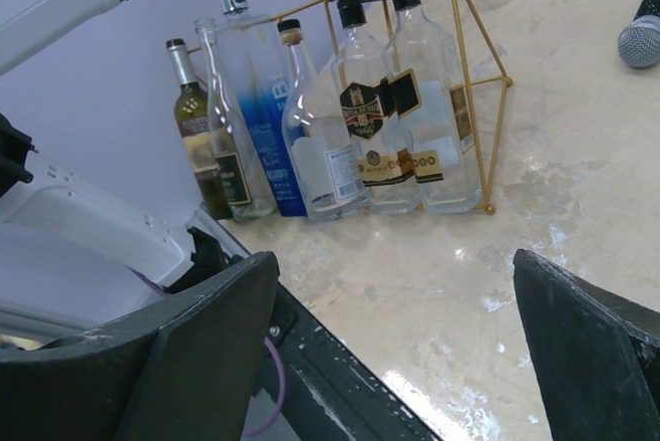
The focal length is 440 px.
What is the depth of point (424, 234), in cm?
55.3
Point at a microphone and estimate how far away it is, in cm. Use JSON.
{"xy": [643, 38], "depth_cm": 46.4}
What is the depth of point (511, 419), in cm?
40.6
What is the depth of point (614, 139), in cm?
47.7
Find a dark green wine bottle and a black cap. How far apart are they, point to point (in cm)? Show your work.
Dark green wine bottle: at (192, 103), depth ≈ 68.5 cm
Black cap: at (351, 11), depth ≈ 49.0 cm
Difference across the image ≈ 27.9 cm
Depth difference = 68.5 − 49.0 = 19.5 cm
Distance = √(difference across the image² + depth difference²) = √(27.9² + 19.5²) = 34.0 cm
